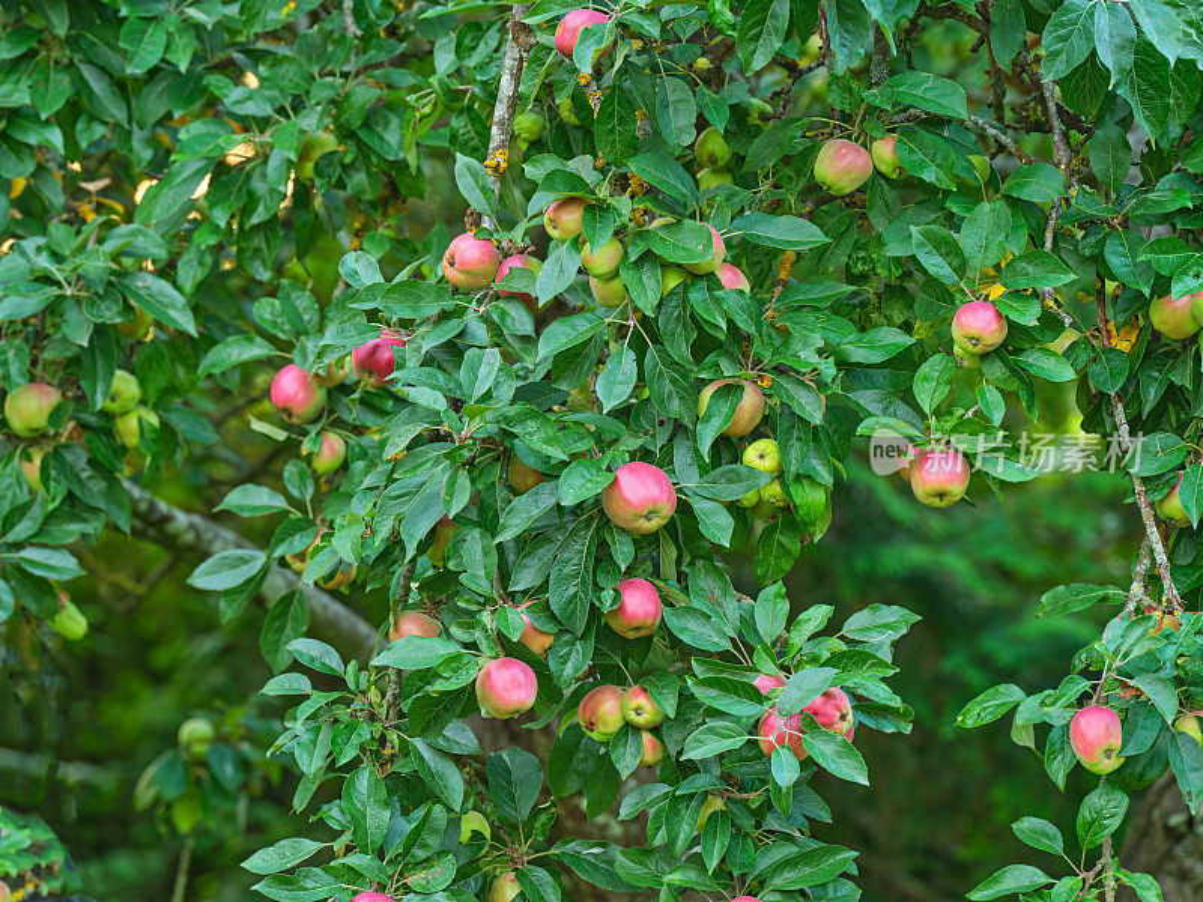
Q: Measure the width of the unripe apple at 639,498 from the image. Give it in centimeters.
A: 6.8 cm
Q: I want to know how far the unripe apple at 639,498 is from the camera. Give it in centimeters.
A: 158.5 cm
